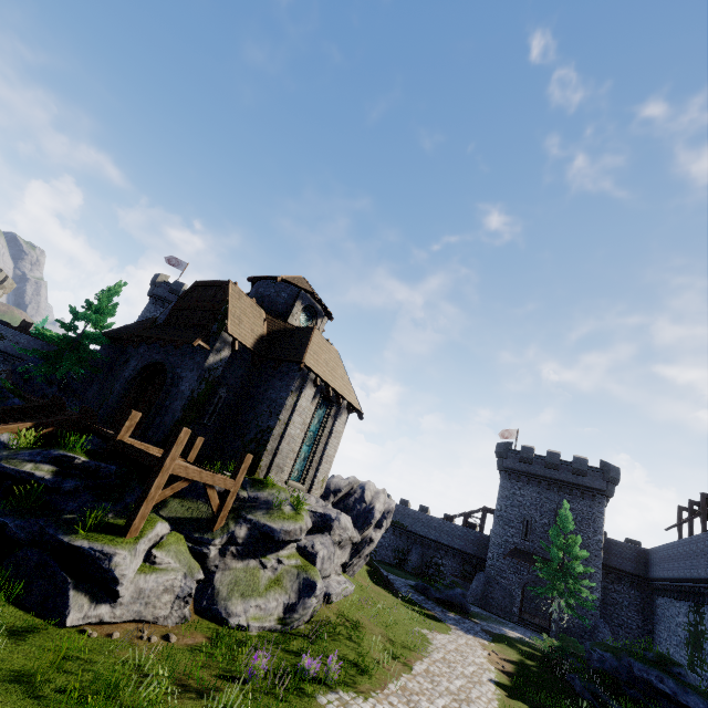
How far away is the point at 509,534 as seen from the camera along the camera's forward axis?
37719 millimetres

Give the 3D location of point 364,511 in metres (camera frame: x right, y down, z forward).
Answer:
(0.62, 9.31, 20.91)

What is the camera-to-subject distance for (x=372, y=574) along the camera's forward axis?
26609 millimetres

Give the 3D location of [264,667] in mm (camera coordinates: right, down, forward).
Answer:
(-2415, 8506, 9602)

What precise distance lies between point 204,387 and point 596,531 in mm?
39206

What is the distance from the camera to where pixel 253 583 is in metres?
12.3

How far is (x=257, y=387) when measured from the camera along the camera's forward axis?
18594 mm

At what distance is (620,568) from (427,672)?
106 feet

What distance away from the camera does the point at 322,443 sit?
2014 cm

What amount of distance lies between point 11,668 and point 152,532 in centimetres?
411

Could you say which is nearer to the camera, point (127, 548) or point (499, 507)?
point (127, 548)

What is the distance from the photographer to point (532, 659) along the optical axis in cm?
2175

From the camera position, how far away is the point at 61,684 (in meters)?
6.55

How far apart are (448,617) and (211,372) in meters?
23.3

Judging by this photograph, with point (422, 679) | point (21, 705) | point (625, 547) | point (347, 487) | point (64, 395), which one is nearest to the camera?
point (21, 705)

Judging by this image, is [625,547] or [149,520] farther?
[625,547]

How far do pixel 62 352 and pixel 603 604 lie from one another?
51549mm

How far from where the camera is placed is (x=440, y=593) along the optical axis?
2797cm

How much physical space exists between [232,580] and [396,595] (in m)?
17.5

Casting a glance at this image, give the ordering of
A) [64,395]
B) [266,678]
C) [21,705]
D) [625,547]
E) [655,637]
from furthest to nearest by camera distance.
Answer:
[625,547] > [655,637] > [64,395] > [266,678] > [21,705]

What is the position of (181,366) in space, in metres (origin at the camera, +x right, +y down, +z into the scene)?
(-8.37, 0.62, 17.23)

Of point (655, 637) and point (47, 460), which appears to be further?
point (655, 637)

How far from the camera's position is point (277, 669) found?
9.34m
